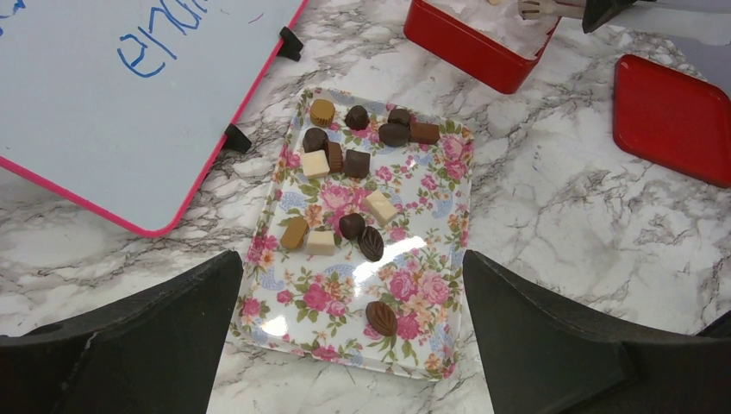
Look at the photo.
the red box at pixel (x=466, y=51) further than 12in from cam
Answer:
yes
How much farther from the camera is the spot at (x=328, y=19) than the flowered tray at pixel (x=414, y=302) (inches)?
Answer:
5.4in
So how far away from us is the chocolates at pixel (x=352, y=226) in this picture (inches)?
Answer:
14.4in
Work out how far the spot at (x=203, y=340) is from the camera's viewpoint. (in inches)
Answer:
4.4in
